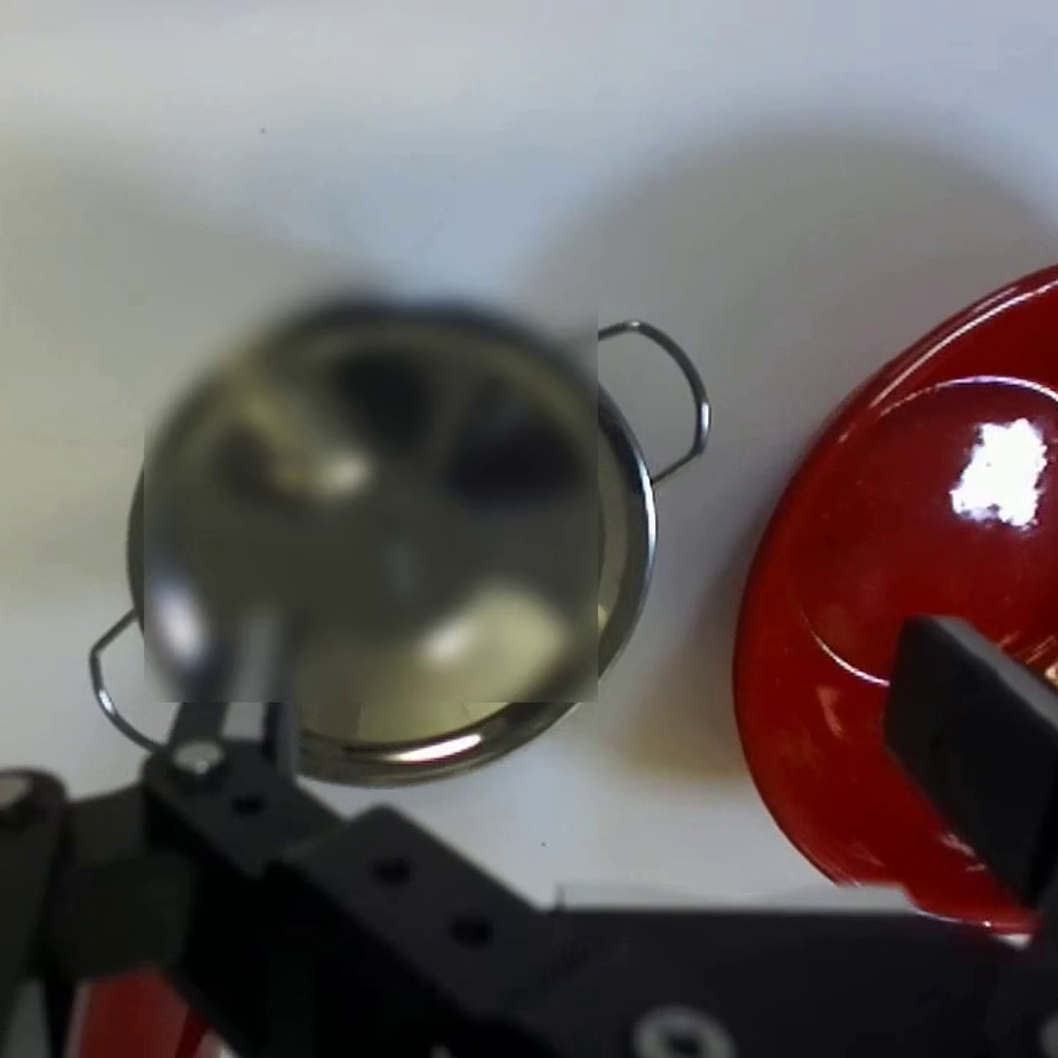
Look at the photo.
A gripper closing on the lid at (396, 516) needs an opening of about 10.1 centimeters.
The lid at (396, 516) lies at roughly 20.3 centimeters from the camera.
